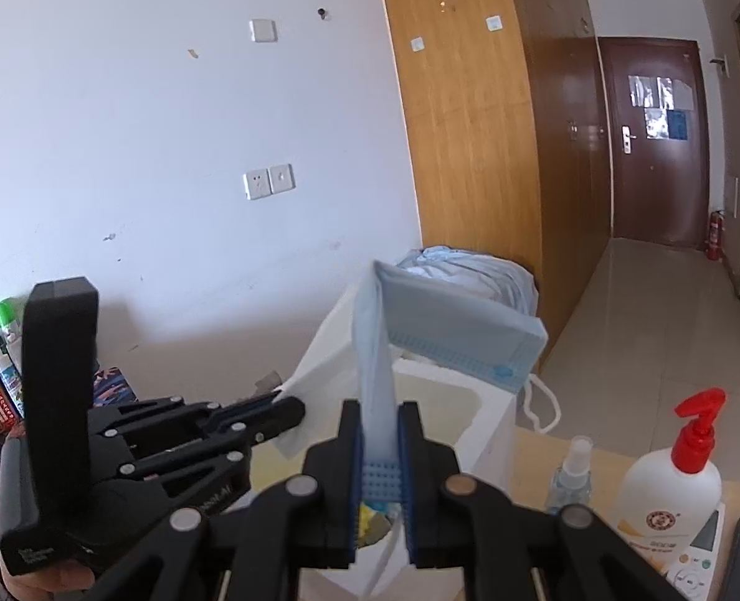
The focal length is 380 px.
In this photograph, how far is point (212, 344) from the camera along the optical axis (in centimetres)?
107.8

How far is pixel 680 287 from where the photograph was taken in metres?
2.12

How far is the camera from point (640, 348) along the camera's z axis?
5.368 ft

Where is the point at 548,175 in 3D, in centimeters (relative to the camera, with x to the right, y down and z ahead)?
(72.8, -51.8, 138.8)

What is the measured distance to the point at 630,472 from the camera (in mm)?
193

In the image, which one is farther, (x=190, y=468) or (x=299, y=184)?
(x=299, y=184)

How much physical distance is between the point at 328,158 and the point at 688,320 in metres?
2.23

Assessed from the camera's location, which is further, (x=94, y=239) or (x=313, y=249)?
(x=313, y=249)

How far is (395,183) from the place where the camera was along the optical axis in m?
1.58

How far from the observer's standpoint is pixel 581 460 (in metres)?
0.23

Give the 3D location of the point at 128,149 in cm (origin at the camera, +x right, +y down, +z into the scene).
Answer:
(-63.0, -39.9, 79.2)

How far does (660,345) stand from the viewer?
160.5cm

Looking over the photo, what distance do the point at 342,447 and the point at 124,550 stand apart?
0.09 metres

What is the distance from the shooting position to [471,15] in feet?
3.77

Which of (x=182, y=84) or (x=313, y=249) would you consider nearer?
(x=182, y=84)

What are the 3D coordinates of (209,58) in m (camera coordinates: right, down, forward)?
(-0.476, -0.719, 0.889)

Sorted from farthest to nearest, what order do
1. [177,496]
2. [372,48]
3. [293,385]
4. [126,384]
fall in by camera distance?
[372,48] → [126,384] → [293,385] → [177,496]

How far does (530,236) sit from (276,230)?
972mm

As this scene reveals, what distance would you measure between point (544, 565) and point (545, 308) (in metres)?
1.69

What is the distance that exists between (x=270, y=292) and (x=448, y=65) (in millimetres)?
1136

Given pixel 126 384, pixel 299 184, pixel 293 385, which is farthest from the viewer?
pixel 299 184

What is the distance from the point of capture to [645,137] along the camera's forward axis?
8.628 feet

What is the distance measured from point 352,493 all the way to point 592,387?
1.75 meters
